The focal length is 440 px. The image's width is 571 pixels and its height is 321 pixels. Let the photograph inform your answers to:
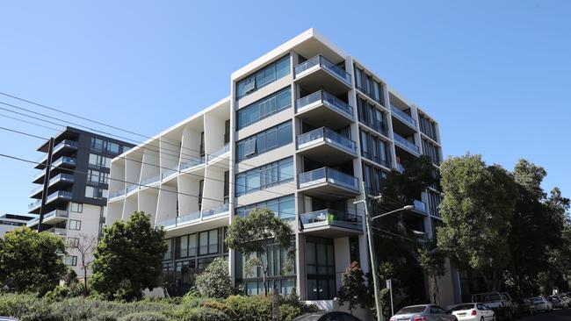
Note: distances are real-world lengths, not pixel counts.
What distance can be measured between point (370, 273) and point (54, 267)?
2409 cm

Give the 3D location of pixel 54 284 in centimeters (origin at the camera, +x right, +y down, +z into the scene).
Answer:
(-1841, 992, 3503)

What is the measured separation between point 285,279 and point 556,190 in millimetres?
29973

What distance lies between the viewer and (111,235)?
30.8 metres

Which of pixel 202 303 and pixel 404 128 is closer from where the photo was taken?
pixel 202 303

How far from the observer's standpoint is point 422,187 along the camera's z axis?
32.6 m

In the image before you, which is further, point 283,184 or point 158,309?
point 283,184

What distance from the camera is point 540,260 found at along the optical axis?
131 ft

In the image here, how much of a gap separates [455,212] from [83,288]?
33.2 meters

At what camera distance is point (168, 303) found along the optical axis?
90.0 feet

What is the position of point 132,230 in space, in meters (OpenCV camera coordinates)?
(-11.03, 5.02, 31.56)

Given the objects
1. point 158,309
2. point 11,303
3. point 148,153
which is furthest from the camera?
point 148,153

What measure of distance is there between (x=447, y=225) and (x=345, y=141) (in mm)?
9336

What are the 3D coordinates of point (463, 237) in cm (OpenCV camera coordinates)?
(1175, 508, 2898)

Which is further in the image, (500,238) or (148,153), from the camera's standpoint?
(148,153)

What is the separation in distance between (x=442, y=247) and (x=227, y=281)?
15317mm

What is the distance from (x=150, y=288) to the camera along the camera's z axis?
3106 centimetres

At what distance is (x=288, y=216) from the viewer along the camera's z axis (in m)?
31.4

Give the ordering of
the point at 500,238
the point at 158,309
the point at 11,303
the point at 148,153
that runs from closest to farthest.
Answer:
the point at 11,303, the point at 158,309, the point at 500,238, the point at 148,153

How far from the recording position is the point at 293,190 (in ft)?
104

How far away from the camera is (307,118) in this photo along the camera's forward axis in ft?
111

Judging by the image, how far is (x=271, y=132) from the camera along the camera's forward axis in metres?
34.7

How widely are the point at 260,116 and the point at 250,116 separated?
4.29ft
